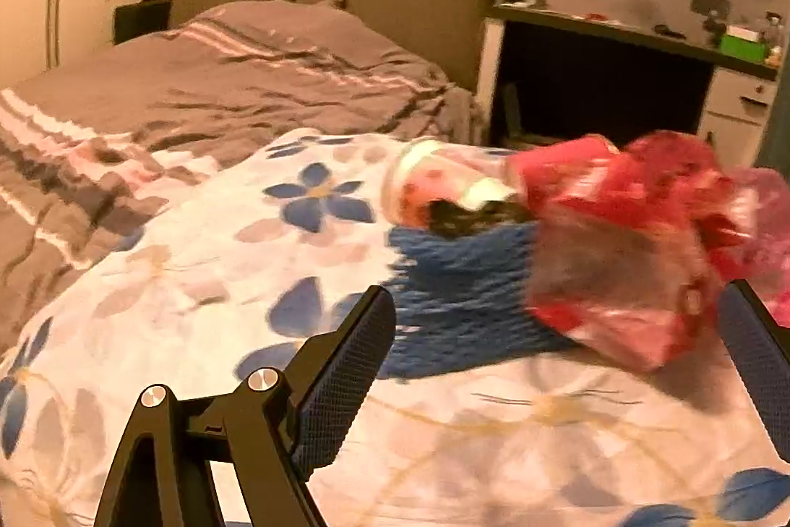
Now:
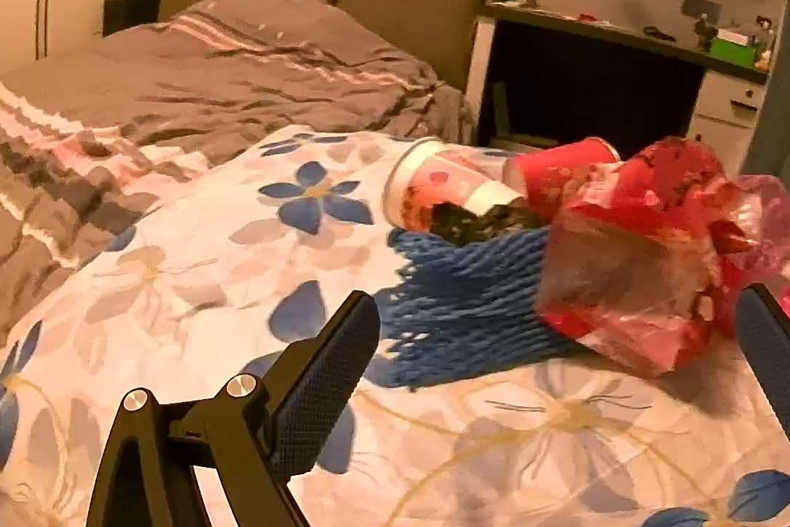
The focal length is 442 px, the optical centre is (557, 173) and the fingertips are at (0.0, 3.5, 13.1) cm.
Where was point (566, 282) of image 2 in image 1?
[554, 276]
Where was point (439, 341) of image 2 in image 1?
[429, 334]
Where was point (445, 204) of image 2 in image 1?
[441, 201]
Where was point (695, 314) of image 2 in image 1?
[682, 308]
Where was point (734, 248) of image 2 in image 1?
[728, 242]
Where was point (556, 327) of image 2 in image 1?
[544, 320]
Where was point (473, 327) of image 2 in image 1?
[463, 321]
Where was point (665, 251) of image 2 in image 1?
[652, 244]
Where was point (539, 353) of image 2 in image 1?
[529, 347]
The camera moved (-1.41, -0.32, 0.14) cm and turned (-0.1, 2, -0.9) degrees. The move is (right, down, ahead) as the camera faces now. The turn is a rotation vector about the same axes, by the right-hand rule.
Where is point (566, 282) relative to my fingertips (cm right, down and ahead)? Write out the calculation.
Same point in image 1: (554, 276)
Lens distortion: small
With the camera's turn undone = (554, 276) rotated by (0.1, -2, 0.9) degrees = (537, 275)
Parallax in x = 537 − 566 = -29 px
Pixels from centre = 537 − 557 = -20 px
Depth = (focal length × move right − pixels from centre × move ahead) / parallax = (442 × (-1.41) − (-20) × 0.14) / (-29) = (-623.22 − (-2.8)) / (-29) = -620.42 / (-29) = 21.4 cm
Right of the camera = (x − centre x) × depth / focal length = (566 − 557) × 21.4 / 442 = 0.4 cm
Down from the camera = (y − centre y) × depth / focal length = (282 − 173) × 21.4 / 442 = 5.3 cm
Offset = (right, down, depth) − fingertips = (0.4, 5.3, 21.4) − (0.0, 3.5, 13.1) = (0.4, 1.8, 8.3) cm
Would closing now pinch that exact spot? no
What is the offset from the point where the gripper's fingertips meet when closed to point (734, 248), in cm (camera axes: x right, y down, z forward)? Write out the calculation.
Same point in image 1: (728, 242)
Lens distortion: too large to triangulate
Depth ≈ 21.8 cm
Right of the camera ≈ 9.4 cm
Down from the camera ≈ 4.0 cm
Offset = (right, down, depth) − fingertips = (9.4, 4.0, 21.8) − (0.0, 3.5, 13.1) = (9.4, 0.5, 8.7) cm
Would closing now pinch that exact spot? no
